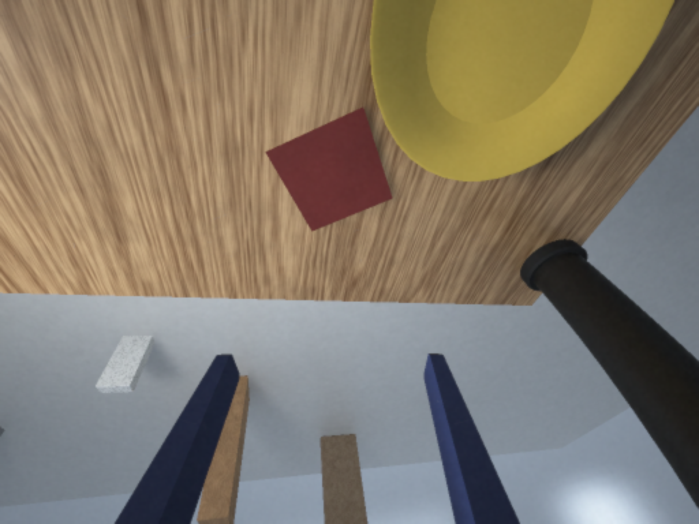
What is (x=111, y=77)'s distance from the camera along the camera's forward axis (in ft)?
0.773

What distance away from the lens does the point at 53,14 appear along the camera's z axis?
20.9 centimetres

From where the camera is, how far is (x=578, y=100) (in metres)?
0.283

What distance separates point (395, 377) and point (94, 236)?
8.078ft

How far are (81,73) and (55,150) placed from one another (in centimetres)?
8.0

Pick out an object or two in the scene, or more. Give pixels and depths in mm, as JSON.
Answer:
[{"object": "tile", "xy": [332, 169], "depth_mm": 307}, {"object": "plate", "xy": [501, 75], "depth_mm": 270}]

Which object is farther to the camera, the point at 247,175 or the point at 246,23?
the point at 247,175

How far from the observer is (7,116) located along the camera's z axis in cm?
24.3

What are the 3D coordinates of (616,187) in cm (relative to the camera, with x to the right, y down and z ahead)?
(34.4, -9.6, 37.5)

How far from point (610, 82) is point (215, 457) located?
222.9cm

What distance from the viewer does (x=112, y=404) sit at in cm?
215.8

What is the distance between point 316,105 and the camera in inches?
10.58

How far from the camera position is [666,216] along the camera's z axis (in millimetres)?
1677

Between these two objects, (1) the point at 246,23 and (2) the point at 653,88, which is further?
(2) the point at 653,88

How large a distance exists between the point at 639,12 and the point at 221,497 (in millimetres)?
2226

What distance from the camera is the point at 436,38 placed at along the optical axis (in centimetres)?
24.5

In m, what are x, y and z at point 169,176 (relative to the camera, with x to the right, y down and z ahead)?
(-0.180, -0.086, 0.292)

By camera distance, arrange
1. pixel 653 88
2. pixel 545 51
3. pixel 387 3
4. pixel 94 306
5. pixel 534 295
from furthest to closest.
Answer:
pixel 94 306, pixel 534 295, pixel 653 88, pixel 545 51, pixel 387 3
